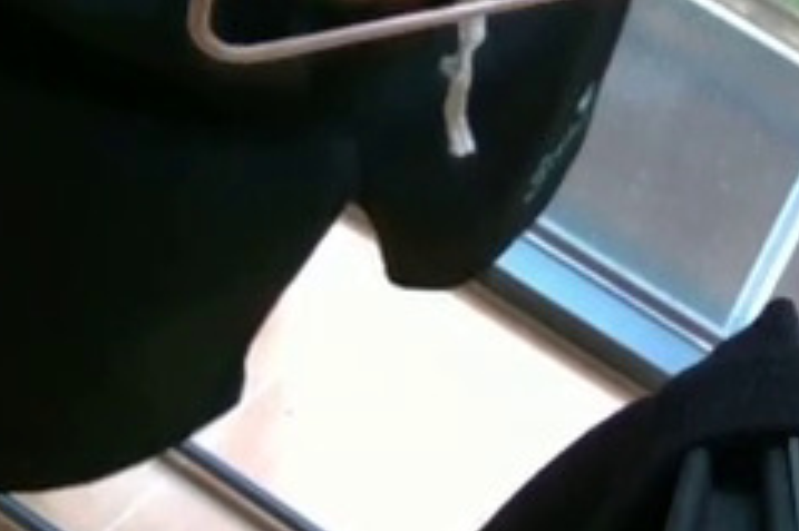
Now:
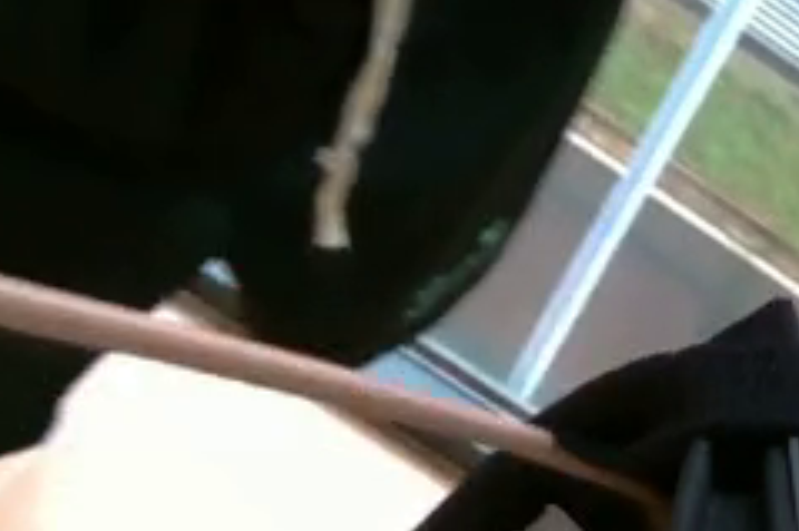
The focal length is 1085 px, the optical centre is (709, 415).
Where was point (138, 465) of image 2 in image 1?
[359, 398]
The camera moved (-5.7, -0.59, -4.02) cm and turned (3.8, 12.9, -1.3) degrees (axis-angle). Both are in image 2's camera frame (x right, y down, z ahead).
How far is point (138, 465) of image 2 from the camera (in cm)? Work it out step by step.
Same point in image 1: (359, 398)
Lens distortion: small
Without the rotation = (359, 398) rotated by (-3.8, -12.9, 1.3) degrees = (62, 461)
Shift in x = 62 - 138 = -76 px
Pixels from centre = 62 - 709 = -647 px
Depth = (focal length * move right - pixels from centre * move ahead) / shift = (1085 * (-5.7) - (-647) * (-4.02)) / (-76) = (-6184.5 - 2600.94) / (-76) = -8785.44 / (-76) = 115.6 cm
